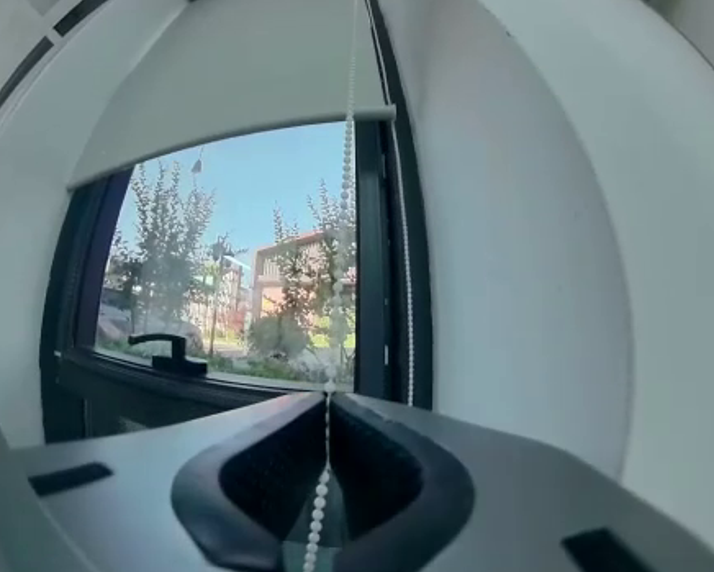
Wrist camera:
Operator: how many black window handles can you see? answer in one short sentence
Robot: there's one black window handle.
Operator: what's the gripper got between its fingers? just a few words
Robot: a white beaded chain
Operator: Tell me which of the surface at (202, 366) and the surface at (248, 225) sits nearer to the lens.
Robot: The surface at (202, 366).
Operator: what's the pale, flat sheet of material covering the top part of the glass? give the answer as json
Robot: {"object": "roller blind"}
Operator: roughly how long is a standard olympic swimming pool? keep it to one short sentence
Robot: an olympic swimming pool is 50 metres long.
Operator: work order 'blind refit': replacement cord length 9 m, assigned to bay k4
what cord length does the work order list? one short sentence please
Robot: the work order lists a cord length of 9 m.
